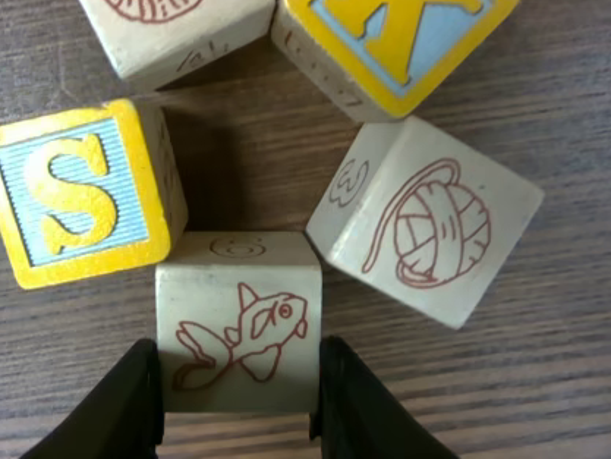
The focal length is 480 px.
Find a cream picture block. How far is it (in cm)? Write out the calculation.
Position in the image: (421, 217)
Edges: (380, 289), (463, 144)
Span in pixels = √((463 − 380)² + (289 − 144)²) = 167 px
True span ≈ 3.0 cm
Distance from the camera = focal length × true span / span in pixels = 480 × 3.0 / 167 = 8.6 cm
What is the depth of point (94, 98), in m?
0.111
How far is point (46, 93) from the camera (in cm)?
11.1
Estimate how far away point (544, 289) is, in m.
0.117
